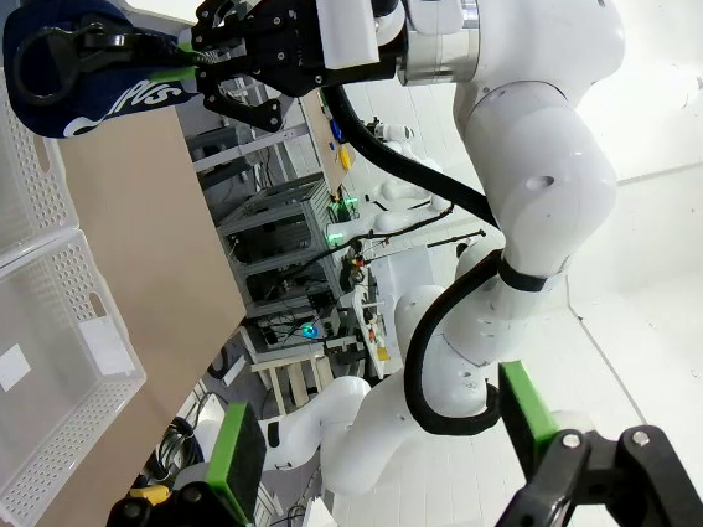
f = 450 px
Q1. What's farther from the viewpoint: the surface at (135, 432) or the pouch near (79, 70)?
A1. surface at (135, 432)

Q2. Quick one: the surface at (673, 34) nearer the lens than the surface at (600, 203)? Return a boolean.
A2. False

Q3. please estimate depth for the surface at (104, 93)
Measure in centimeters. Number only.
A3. 22

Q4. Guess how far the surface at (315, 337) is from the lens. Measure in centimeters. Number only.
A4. 280

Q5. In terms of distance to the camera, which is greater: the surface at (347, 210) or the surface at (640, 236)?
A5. surface at (640, 236)

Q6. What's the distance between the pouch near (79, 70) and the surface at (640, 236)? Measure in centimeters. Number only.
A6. 499

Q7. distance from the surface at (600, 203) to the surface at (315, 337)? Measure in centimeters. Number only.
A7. 260

